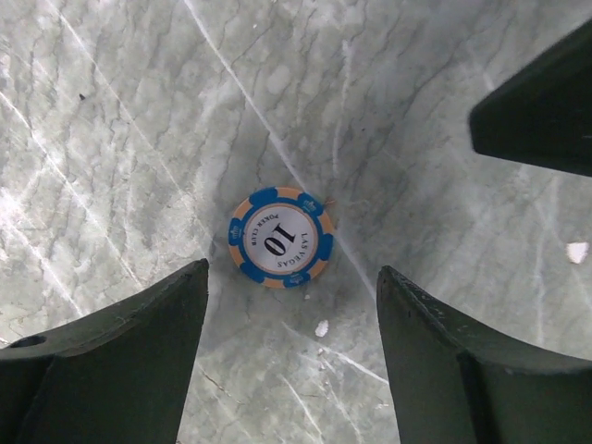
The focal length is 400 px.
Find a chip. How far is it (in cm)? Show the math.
Location: (280, 235)
Endpoints: (228, 237), (332, 237)
Apparent span = 332 − 228 = 104 px
Physical span ≈ 4.0 cm
Depth = focal length × physical span / apparent span = 400 × 4.0 / 104 = 15.4 cm
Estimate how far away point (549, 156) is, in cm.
8.2
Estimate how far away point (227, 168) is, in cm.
14.8
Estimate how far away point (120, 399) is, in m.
0.080
